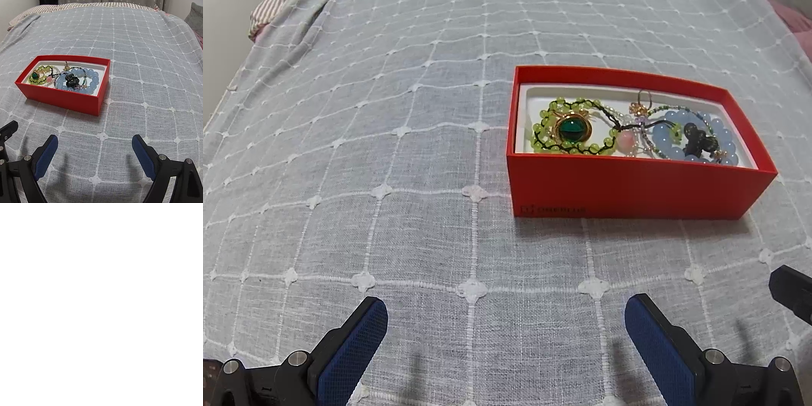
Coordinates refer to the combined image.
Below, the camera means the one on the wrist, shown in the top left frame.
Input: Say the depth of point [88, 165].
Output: 13.4 centimeters.
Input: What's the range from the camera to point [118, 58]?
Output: 29.5 centimeters.
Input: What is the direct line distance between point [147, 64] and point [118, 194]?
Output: It comes to 32.7 centimeters.
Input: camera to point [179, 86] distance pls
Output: Its depth is about 24.2 centimeters.
